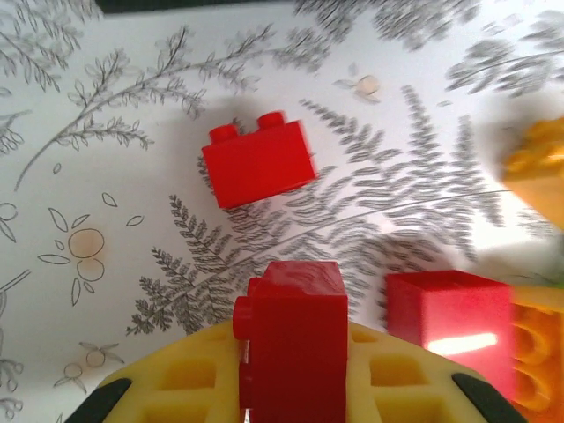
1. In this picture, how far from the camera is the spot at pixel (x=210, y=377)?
about 0.071 m
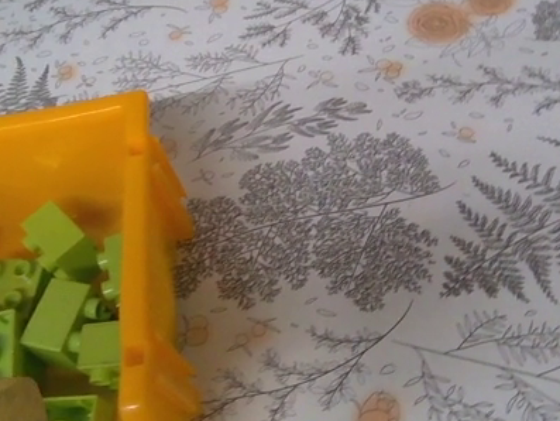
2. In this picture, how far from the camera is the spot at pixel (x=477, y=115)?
about 0.313 m
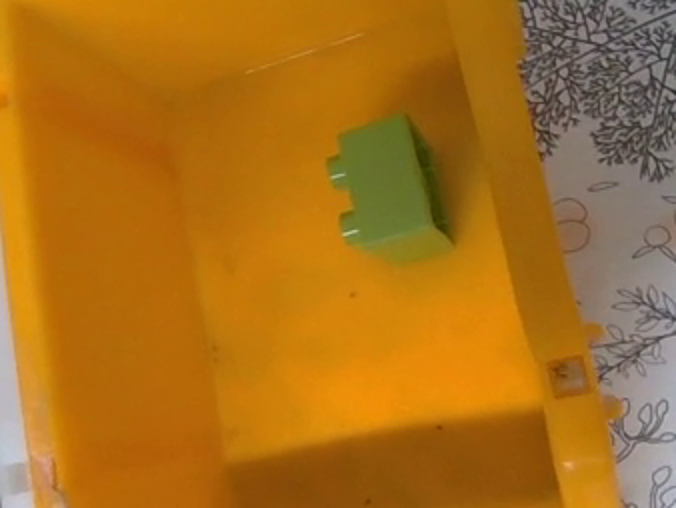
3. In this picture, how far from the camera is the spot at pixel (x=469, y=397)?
about 0.217 m
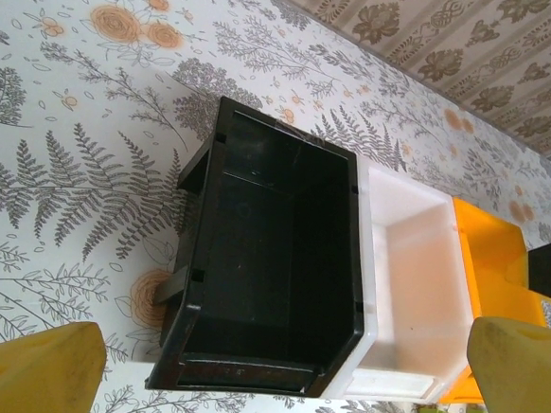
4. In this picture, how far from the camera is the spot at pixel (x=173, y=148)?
about 0.304 m
